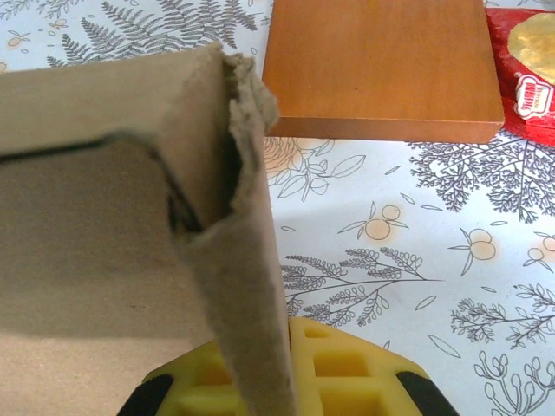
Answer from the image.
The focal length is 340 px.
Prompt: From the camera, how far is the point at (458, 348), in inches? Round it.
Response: Close to 6 in.

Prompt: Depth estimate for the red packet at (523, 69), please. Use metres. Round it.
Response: Its depth is about 0.16 m.

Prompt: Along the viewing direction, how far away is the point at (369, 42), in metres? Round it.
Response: Maybe 0.18 m.

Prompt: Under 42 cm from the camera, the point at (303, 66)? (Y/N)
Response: Y

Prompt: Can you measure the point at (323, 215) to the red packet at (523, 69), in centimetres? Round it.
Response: Around 12 cm, point to point.

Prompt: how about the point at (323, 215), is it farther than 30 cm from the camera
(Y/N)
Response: N

